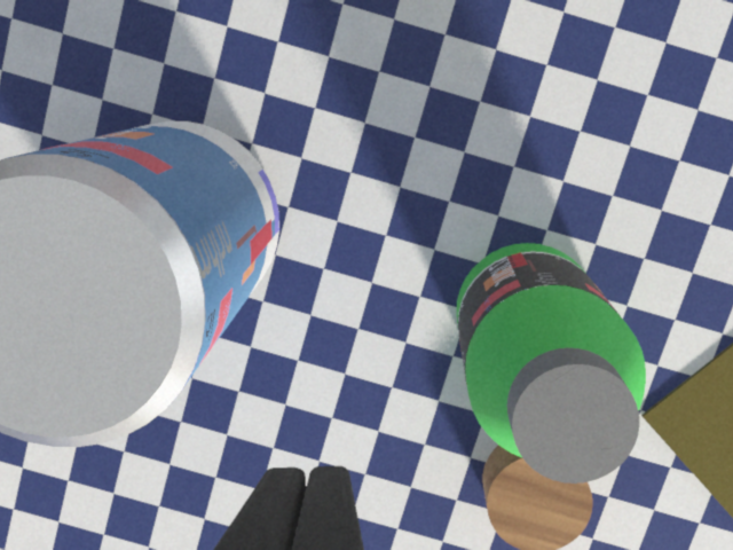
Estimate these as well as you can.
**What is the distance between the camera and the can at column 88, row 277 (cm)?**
Roughly 20.0 cm from the viewpoint.

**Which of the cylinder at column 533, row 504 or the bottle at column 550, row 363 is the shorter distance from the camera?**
The bottle is nearer.

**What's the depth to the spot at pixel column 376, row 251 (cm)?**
32.0 cm from the camera.

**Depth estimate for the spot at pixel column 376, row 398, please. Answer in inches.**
Close to 13.1 in.

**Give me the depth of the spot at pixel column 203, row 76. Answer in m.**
The camera is 0.310 m from the spot at pixel column 203, row 76.

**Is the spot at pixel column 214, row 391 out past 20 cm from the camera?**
Yes.

